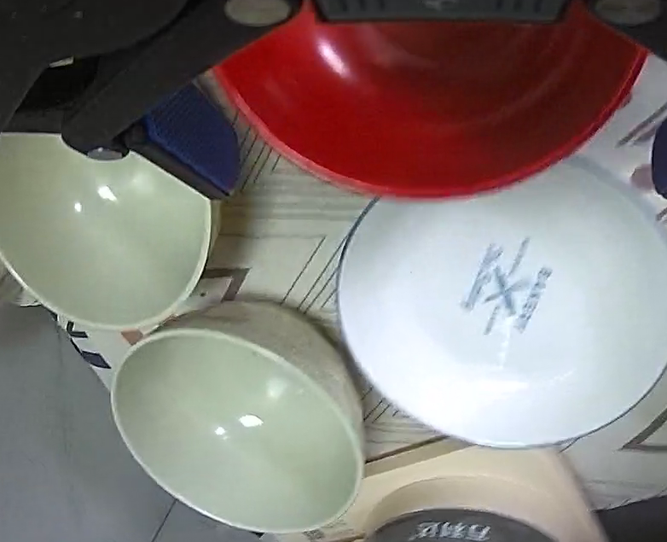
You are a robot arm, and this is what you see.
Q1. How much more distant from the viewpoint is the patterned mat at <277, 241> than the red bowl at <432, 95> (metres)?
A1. 0.098 m

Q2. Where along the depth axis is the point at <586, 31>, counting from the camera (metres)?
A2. 0.217 m

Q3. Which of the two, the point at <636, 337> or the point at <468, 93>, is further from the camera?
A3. the point at <636, 337>

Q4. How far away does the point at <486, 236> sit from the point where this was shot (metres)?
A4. 0.320 m

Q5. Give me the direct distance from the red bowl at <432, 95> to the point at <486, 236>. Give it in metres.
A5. 0.092 m

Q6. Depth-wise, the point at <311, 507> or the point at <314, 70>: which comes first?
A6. the point at <314, 70>

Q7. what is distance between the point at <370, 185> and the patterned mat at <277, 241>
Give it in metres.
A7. 0.124 m

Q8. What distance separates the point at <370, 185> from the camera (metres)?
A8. 0.241 m

